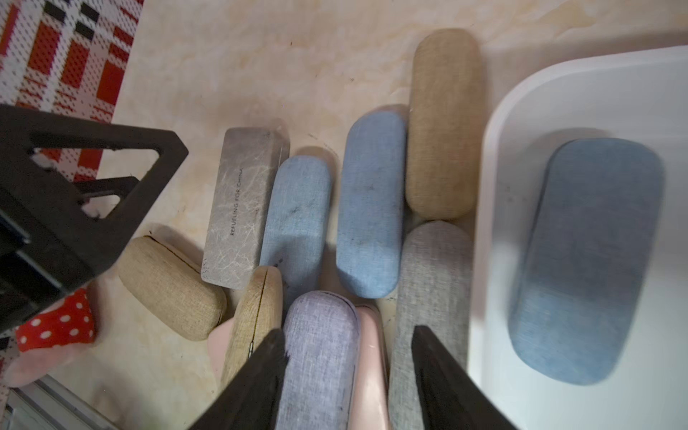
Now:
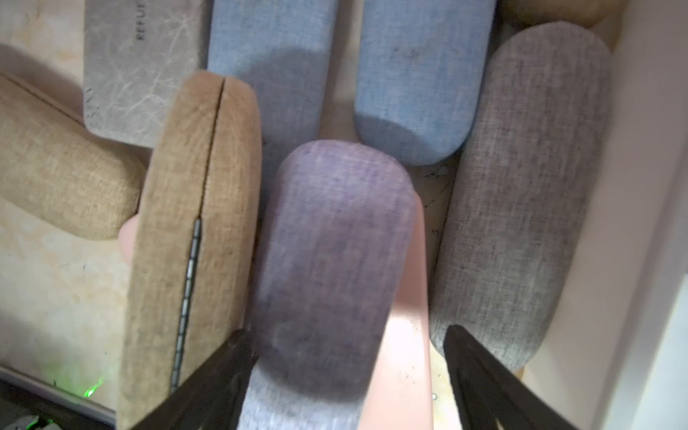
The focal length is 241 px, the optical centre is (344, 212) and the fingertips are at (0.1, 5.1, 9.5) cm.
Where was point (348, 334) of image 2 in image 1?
[323, 406]
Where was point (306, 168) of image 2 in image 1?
[301, 310]
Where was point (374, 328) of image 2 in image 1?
[337, 402]
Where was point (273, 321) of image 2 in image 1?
[284, 399]
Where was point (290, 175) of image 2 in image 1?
[293, 314]
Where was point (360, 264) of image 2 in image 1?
[327, 363]
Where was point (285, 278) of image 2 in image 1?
[291, 372]
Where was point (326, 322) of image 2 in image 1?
[311, 399]
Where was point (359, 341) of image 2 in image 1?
[329, 410]
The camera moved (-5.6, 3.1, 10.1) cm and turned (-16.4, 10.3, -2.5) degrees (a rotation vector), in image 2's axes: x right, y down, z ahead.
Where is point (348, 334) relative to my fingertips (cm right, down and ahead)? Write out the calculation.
Match in image 1: (323, 406)
Lens distortion: small
Without the rotation = (323, 406) rotated by (16.4, -10.3, 2.5) degrees = (279, 314)
Parallax in x = 279 - 348 = -69 px
Pixels from centre = 279 - 344 = -65 px
Depth = (focal length · move right - pixels from centre · move ahead) / parallax = (241 · (-5.6) - (-65) · 10.1) / (-69) = (-1349.6 - (-656.5)) / (-69) = -693.1 / (-69) = 10.0 cm
Right of the camera ≈ 0.2 cm
Down from the camera ≈ 4.8 cm
Offset = (right, down, depth) - fingertips = (0.2, 4.8, 10.0) - (0.1, 5.1, 9.5) = (0.1, -0.3, 0.5) cm
Between the fingers? maybe
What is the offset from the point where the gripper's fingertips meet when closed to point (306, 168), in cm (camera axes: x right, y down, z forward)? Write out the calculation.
Match in image 1: (301, 310)
Lens distortion: small, but non-square pixels can throw off triangulation
Estimated depth ≈ 9.3 cm
Right of the camera = (x - centre x) · depth / focal length = (306 - 344) · 9.3 / 241 = -1.5 cm
Down from the camera = (y - centre y) · depth / focal length = (168 - 212) · 9.3 / 241 = -1.7 cm
Offset = (right, down, depth) - fingertips = (-1.5, -1.7, 9.3) - (0.1, 5.1, 9.5) = (-1.6, -6.8, -0.2) cm
Between the fingers? no
